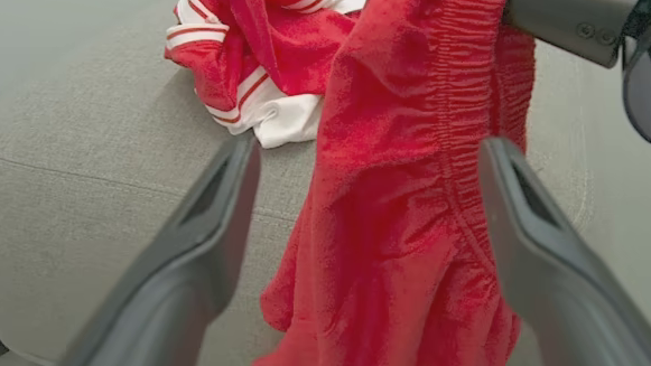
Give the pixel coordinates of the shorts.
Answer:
(397,278)

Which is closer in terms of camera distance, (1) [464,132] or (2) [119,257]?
(1) [464,132]

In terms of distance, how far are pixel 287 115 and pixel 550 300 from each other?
32.5 cm

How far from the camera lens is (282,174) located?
0.389 m

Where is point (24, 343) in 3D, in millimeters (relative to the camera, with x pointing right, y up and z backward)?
(-274, -146, -526)

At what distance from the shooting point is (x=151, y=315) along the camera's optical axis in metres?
0.074

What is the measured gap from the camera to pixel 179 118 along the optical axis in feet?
1.426

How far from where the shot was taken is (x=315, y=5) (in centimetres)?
41.5

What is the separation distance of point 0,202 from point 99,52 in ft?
0.548

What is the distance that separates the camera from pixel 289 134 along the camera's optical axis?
38.6cm

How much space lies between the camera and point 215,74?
373mm

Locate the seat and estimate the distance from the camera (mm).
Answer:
[107, 119], 444 mm

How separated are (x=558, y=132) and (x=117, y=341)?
405mm

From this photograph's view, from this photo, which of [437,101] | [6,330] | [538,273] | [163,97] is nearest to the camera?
[538,273]

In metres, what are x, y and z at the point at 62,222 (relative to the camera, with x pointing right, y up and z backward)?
(-0.197, -0.029, -0.425)

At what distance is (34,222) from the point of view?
1.422 feet

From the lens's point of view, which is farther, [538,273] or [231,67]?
[231,67]

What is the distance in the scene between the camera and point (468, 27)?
165 millimetres
